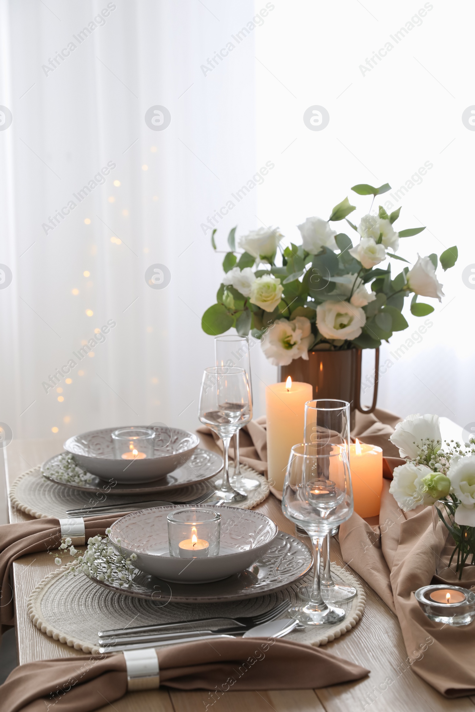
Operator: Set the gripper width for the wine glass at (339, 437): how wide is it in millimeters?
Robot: Something like 55 mm.
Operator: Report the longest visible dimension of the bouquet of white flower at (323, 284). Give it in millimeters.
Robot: Around 413 mm long.
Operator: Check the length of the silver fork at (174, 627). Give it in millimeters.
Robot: I'd put the silver fork at (174, 627) at 199 mm.
